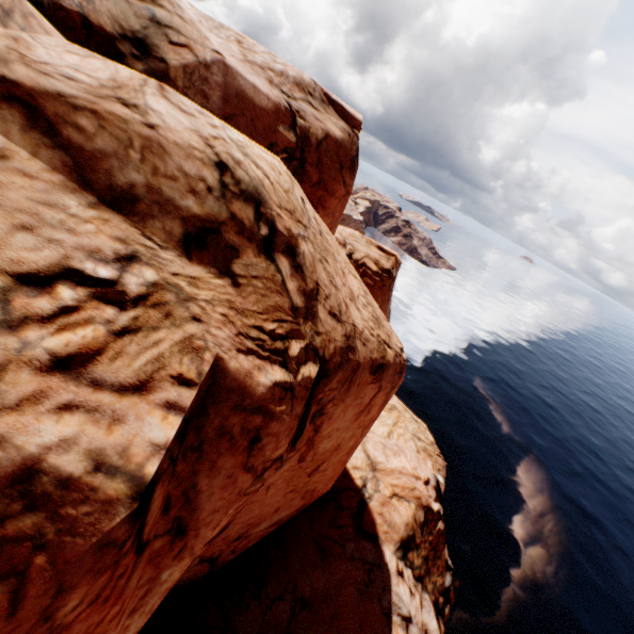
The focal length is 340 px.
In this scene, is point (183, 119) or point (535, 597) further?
point (535, 597)

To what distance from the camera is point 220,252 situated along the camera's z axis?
5.59 m

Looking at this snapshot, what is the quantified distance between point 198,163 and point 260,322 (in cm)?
284

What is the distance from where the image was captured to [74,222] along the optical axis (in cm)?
403

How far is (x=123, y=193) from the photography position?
4663 millimetres

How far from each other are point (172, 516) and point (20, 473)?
2.22 metres

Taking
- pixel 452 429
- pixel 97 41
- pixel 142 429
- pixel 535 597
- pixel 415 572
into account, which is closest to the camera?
pixel 142 429

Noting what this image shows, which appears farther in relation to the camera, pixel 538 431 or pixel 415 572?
pixel 538 431

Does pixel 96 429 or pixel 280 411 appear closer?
pixel 96 429

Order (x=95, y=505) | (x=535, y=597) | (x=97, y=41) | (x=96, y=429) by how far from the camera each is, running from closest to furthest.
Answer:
(x=95, y=505)
(x=96, y=429)
(x=97, y=41)
(x=535, y=597)

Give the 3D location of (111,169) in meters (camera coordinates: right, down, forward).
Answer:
(-2.83, -2.03, 4.59)

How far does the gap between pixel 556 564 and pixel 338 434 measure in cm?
4443

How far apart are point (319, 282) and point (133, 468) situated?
18.0ft

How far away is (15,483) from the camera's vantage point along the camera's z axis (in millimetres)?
2724

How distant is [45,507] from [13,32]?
6.16 meters

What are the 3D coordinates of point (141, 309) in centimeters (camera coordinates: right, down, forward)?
(-214, -9, 409)

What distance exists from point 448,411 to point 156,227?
183ft

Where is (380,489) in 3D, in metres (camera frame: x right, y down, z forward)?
(2.92, 7.91, 15.82)

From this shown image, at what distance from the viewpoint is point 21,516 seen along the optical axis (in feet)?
8.90

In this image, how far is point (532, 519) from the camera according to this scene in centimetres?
4232

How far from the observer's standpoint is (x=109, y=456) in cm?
320

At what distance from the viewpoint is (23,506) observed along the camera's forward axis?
2.73m

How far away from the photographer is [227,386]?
4.80 metres
